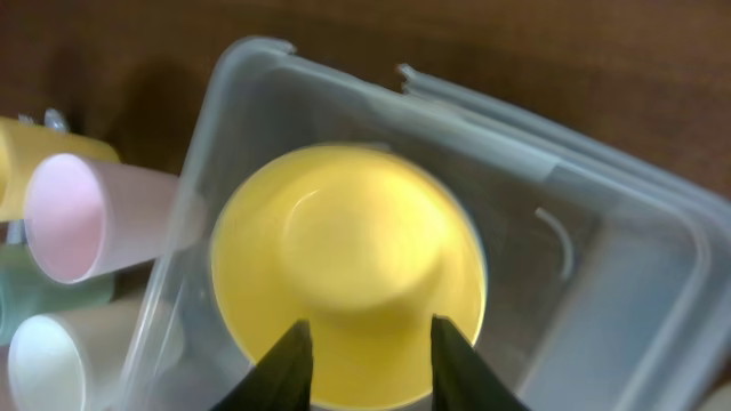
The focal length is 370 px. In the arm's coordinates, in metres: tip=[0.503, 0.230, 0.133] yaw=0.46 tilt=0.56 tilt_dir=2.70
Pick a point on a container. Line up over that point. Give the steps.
Container: at (602, 340)
Going straight down, the gripper lands at: (420, 286)
Gap right in the image ~ 0.081 m
Gap up in the image ~ -0.035 m
Image right, in the arm's axes = (cos(yaw), sin(yaw)) = (cos(0.46), sin(0.46)) = (0.896, 0.444)
Image up, in the arm's axes = (-sin(yaw), cos(yaw)) = (-0.444, 0.896)
Move = gap right * image right + gap up * image up = 0.081 * (0.896, 0.444) + (-0.035) * (-0.444, 0.896) = (0.088, 0.005) m
Target = tip + move = (0.503, 0.230) + (0.088, 0.005) = (0.591, 0.235) m
Distance to move = sqrt(0.088**2 + 0.005**2) = 0.088 m
Lined up before the move (within 0.02 m)? 0.088 >= 0.02, so no
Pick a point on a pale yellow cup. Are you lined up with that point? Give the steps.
Pale yellow cup: at (31, 142)
Going straight down, the gripper lands at: (420, 286)
Gap right in the image ~ -0.271 m
Gap up in the image ~ 0.077 m
Image right, in the arm's axes = (cos(yaw), sin(yaw)) = (cos(0.46), sin(0.46)) = (0.896, 0.444)
Image up, in the arm's axes = (-sin(yaw), cos(yaw)) = (-0.444, 0.896)
Move = gap right * image right + gap up * image up = -0.271 * (0.896, 0.444) + 0.077 * (-0.444, 0.896) = (-0.277, -0.051) m
Target = tip + move = (0.503, 0.230) + (-0.277, -0.051) = (0.226, 0.179) m
Distance to move = sqrt((-0.277)**2 + (-0.051)**2) = 0.282 m
Lined up (within 0.02 m)? 0.282 >= 0.02, so no
